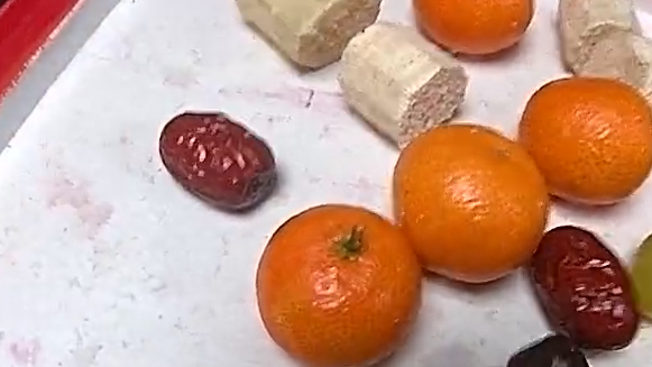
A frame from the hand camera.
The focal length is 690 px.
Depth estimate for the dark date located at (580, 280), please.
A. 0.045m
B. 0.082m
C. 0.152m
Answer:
C
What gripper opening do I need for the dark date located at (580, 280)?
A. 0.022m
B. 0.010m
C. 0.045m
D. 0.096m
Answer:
A
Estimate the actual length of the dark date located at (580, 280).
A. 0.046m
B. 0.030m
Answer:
B
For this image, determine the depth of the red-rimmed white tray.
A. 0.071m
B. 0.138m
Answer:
B
